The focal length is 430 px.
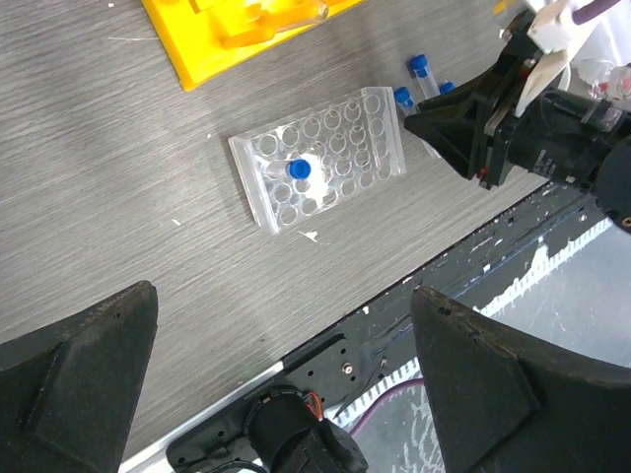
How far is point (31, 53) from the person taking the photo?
9.65 inches

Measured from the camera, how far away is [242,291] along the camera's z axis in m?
0.37

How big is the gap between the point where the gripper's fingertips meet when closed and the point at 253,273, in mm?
222

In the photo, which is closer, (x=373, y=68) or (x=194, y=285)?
(x=194, y=285)

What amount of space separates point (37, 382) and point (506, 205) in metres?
0.52

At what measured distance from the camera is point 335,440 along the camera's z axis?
309mm

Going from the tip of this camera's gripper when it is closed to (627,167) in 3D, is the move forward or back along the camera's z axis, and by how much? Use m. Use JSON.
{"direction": "forward", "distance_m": 0.061}

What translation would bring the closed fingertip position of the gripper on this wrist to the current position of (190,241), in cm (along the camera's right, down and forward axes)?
(-8.7, -1.5, 18.1)

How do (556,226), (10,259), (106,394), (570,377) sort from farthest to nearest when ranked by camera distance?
(556,226)
(10,259)
(106,394)
(570,377)

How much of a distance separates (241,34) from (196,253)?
16.5cm

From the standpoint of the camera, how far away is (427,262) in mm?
476

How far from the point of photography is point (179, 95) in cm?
29.6

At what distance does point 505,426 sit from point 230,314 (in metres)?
0.30

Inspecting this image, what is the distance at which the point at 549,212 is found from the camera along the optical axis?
1.836ft

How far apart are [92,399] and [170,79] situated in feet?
0.81

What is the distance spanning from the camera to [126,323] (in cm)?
11.7

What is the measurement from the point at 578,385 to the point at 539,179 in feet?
1.74

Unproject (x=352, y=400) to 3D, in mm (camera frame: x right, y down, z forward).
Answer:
(39, 179, 467)

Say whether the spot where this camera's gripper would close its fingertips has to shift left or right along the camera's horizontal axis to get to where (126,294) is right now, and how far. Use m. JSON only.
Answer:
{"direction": "left", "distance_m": 0.045}

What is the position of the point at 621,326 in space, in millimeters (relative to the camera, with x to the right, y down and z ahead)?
(527, 156, 762)

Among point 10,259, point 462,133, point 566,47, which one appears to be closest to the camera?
point 566,47

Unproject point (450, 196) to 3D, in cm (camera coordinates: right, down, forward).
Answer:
(14.2, -4.2, 46.1)

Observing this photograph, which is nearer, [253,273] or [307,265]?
[253,273]

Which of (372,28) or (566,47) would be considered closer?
(566,47)

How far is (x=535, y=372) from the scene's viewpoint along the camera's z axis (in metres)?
0.08

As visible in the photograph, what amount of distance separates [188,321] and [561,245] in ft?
1.65

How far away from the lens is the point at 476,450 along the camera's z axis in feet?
0.32
